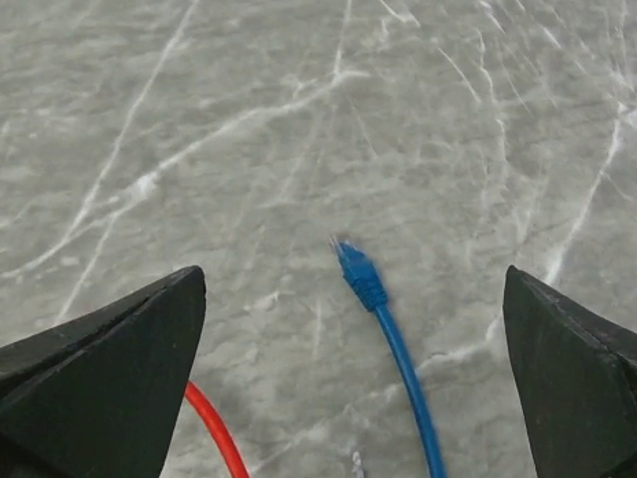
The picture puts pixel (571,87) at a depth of 31.6 cm.
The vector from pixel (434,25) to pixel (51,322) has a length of 29.0 cm.
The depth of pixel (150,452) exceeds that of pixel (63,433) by 3.2 cm.
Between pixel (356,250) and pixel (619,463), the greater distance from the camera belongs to pixel (356,250).
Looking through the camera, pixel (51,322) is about 27.1 cm away.
